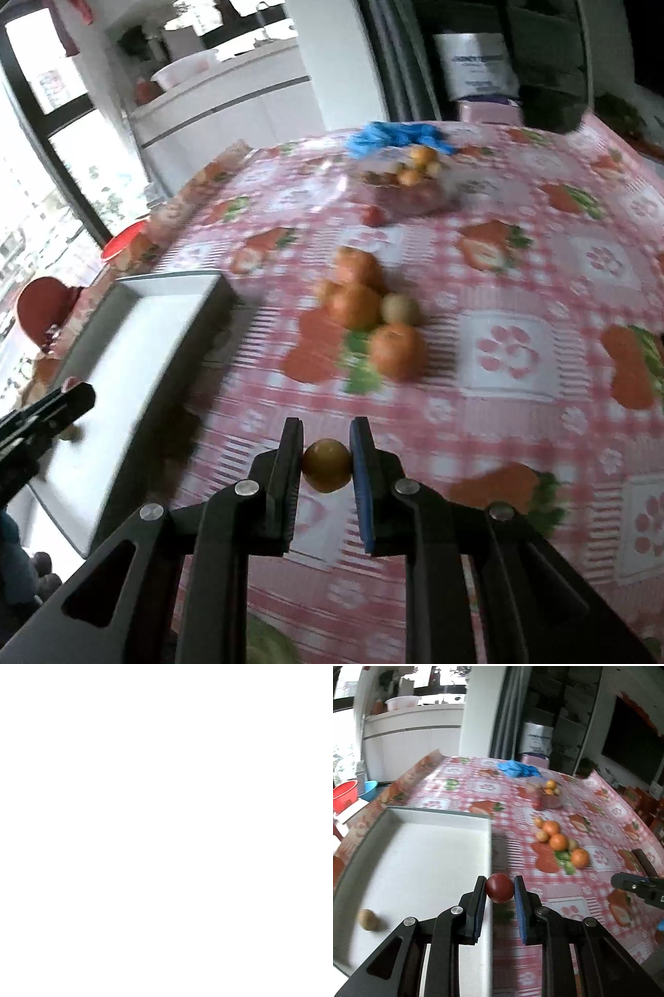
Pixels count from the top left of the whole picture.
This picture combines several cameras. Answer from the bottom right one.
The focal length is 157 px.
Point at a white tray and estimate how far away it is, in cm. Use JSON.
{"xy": [438, 816], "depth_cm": 27.0}
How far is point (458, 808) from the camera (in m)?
0.340
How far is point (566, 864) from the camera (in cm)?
27.1
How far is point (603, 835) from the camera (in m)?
0.374
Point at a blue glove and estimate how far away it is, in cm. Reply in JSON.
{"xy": [519, 769], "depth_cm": 54.4}
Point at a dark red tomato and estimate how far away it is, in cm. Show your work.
Location: (499, 887)
Opposite edges: (499, 872), (499, 903)
Size in pixels = 903 - 872 = 31 px
Physical size ≈ 2.3 cm
Distance from the camera = focal length · physical size / size in pixels = 157 · 2.3 / 31 = 11.6 cm
